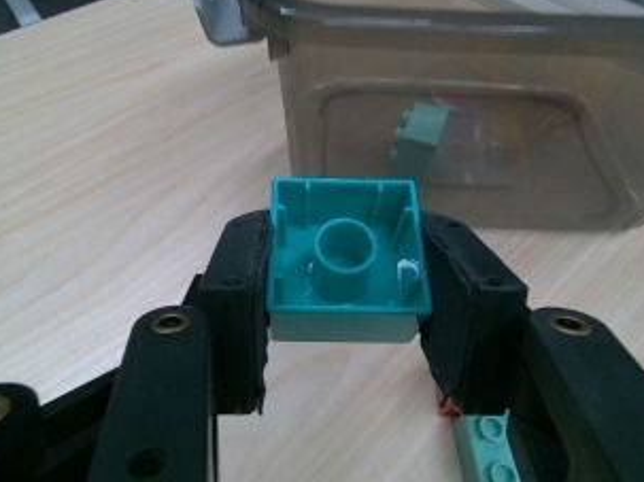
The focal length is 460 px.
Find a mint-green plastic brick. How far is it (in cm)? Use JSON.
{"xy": [345, 274], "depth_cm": 9.1}
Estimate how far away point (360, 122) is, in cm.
18.7
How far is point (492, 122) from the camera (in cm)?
18.2
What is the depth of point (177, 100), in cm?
31.5
